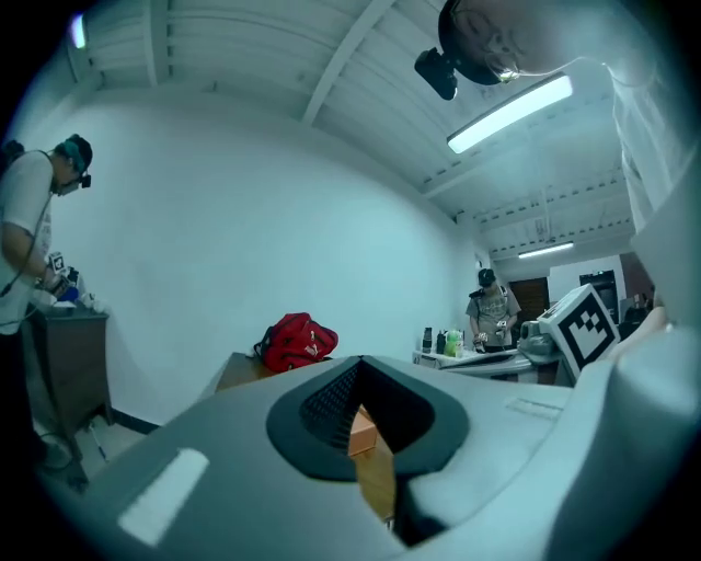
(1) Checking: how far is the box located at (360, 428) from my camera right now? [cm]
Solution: 30.0 centimetres
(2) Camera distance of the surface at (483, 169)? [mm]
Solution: 1321 millimetres
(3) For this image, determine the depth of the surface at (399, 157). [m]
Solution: 1.603 metres
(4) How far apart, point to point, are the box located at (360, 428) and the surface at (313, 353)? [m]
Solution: 0.504 metres
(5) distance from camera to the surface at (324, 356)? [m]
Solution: 0.892 metres
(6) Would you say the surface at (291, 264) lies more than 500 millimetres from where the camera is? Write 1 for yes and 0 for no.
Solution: 1
